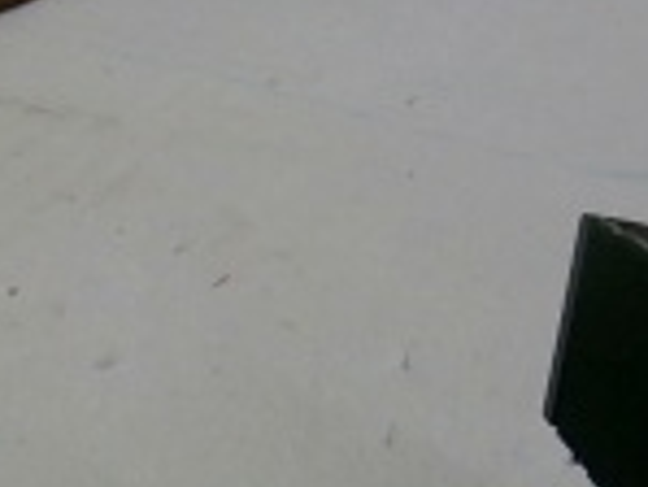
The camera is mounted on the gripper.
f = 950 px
> How far is the surface at 463,350 from the surface at 310,315?
a. 1.4 cm
b. 2.9 cm
c. 0.6 cm
d. 0.3 cm
b.
> How far is the surface at 6,463 from the surface at 280,71?
a. 8.8 cm
b. 15.3 cm
b.
> How far is the surface at 454,397 from the surface at 245,189?
a. 17.7 cm
b. 11.7 cm
c. 5.2 cm
d. 7.8 cm
d.
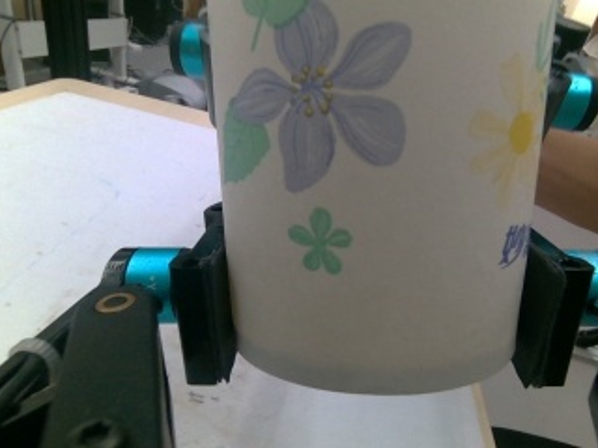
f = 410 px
> How far is the surface at 284,154 from the surface at 283,109? Answer in cm.
0.7 cm.
> How far is the surface at 507,189 from the surface at 163,217?
a. 16.4 cm
b. 8.3 cm
c. 32.5 cm
c.
> How far is the surface at 507,290 from the surface at 197,335?
a. 22.6 cm
b. 6.0 cm
c. 3.1 cm
d. 11.6 cm
b.
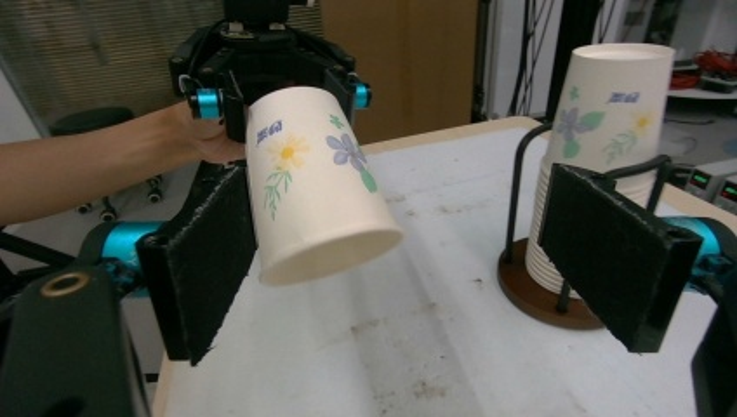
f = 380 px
> How far is the surface at 200,230 from the surface at 656,172?
a. 40.4 cm
b. 27.9 cm
b.
> How far is the surface at 515,61 from the surface at 251,46?
a. 127.1 cm
b. 214.1 cm
b.
> How far is the surface at 649,21 from the surface at 185,294?
a. 228.8 cm
b. 324.6 cm
b.
